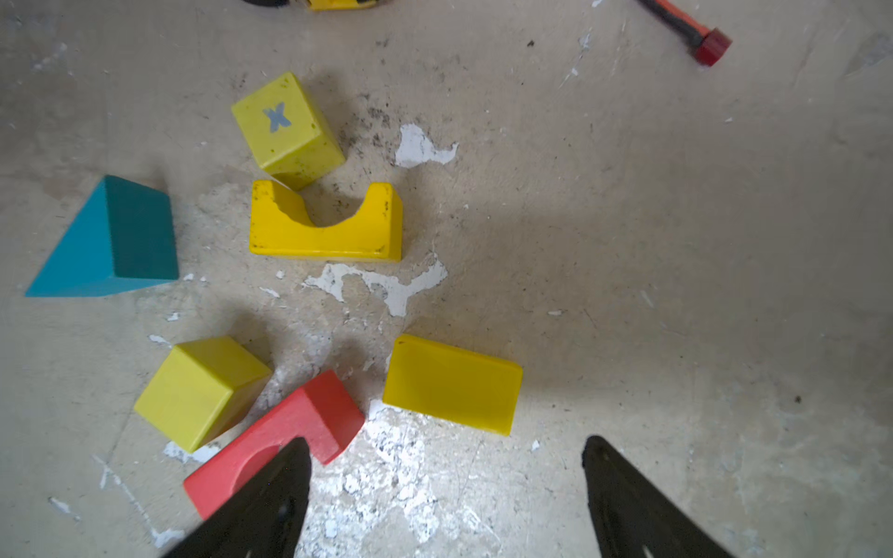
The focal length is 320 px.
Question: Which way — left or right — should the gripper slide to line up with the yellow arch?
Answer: Left.

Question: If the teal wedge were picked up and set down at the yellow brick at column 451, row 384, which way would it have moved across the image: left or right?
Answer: Right.

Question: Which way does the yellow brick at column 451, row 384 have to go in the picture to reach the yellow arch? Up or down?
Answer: Up.

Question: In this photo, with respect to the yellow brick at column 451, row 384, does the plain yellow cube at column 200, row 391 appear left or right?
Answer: Left.

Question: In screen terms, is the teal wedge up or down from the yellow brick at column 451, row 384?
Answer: Up.

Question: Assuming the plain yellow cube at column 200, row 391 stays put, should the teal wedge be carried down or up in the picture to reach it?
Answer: Down.

